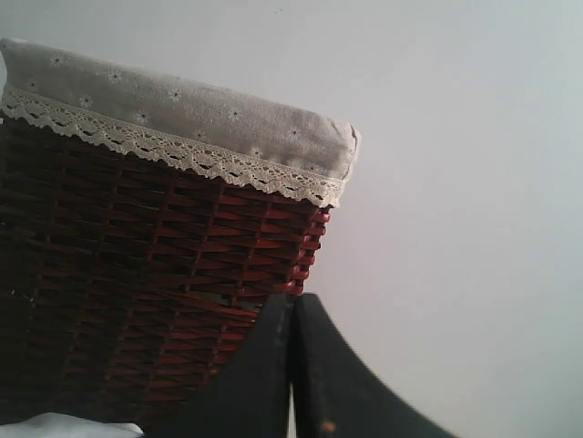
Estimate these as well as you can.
Would point (310, 308) be more than 300 mm from the camera in this shot? (yes/no)
No.
What depth does the camera see point (244, 251) at? (Unit: millimeters)
386
camera to point (496, 254) distance pls
(Unit: millimeters)
663
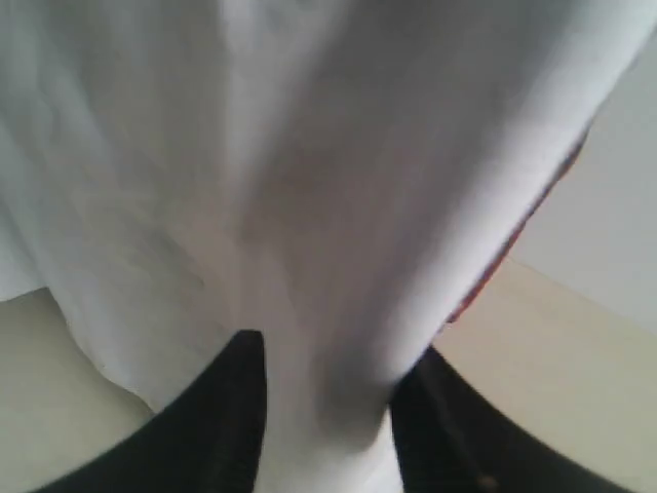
Would point (586, 182) be more than 600 mm from the camera in this shot? (yes/no)
No.
What depth does the camera see point (541, 358) at? (Unit: millimeters)
413
camera to point (579, 257) distance pls
(Unit: millimeters)
425
